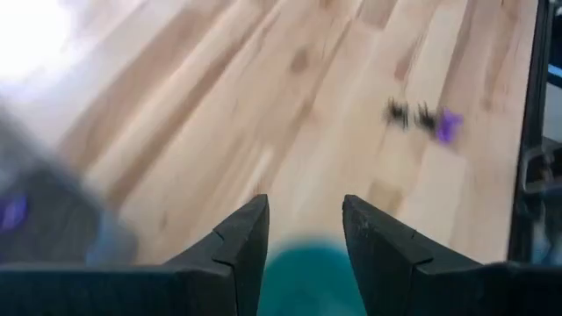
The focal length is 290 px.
1. Distance of the small black plastic spider seen at 397,109 from the gripper fingertips in centimeters?
I estimate 24.0 centimeters.
